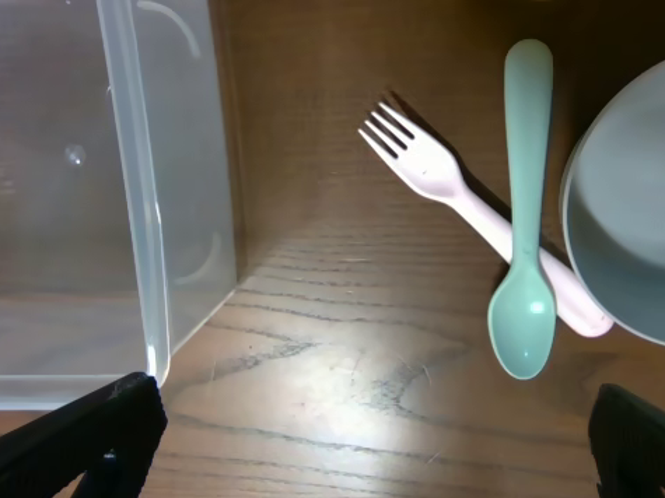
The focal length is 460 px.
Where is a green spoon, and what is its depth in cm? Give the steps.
Position in the image: (521, 308)
Edge pixels: (522, 41), (522, 378)
Size in pixels = 378 - 41 = 337 px
Physical size ≈ 16.6 cm
Depth = focal length × physical size / size in pixels = 460 × 16.6 / 337 = 22.7 cm
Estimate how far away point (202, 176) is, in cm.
24.2
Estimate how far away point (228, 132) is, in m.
0.24
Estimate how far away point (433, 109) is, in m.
0.22
